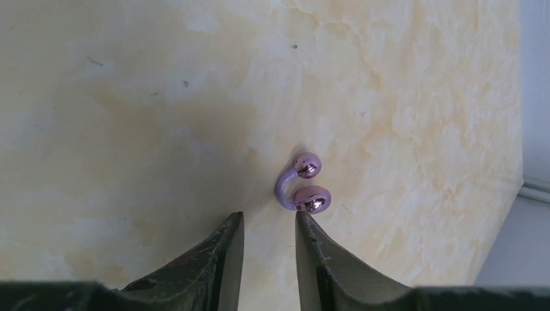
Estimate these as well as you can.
Measured from the camera, the point at (241, 198) is 0.15 metres away.
The real-world distance between the point at (372, 22) and the point at (303, 129) is approximately 0.07 metres.
From the lens, the point at (244, 115) is about 0.14 metres away.
